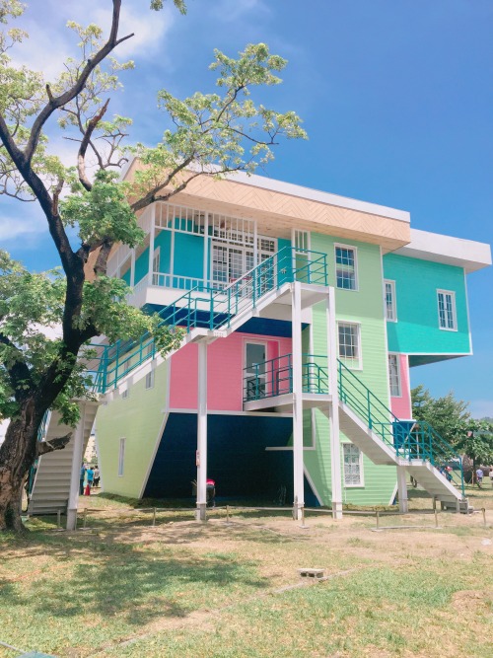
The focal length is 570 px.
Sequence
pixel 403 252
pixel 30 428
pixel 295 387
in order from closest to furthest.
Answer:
pixel 30 428, pixel 295 387, pixel 403 252

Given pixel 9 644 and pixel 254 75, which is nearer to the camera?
pixel 9 644

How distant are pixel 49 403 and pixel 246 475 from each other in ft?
32.1

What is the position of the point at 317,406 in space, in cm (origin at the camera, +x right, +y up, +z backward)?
(227, -247, -1806)

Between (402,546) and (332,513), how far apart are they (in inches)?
210

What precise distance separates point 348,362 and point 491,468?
2389cm

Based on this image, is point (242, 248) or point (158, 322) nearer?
point (158, 322)

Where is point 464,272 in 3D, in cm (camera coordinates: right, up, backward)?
(1004, 258, -2614)

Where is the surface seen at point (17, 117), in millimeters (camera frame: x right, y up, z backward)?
(-5983, 5507, -14836)

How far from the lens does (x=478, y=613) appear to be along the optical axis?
6.72 metres

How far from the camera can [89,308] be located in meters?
13.2

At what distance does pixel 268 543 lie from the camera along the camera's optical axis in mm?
11852

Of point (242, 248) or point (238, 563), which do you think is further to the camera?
point (242, 248)

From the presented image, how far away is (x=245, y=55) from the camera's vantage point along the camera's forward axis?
48.3 ft

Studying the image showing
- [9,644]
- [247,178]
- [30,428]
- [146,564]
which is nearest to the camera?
[9,644]

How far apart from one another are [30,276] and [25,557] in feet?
20.6

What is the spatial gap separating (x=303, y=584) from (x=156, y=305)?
1071 cm

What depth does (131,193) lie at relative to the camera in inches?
617

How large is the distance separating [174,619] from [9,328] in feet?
26.8

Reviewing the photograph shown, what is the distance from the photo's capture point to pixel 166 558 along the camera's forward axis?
10.2m

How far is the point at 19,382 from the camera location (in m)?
12.9

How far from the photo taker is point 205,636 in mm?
5941

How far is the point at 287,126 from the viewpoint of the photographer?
51.9ft
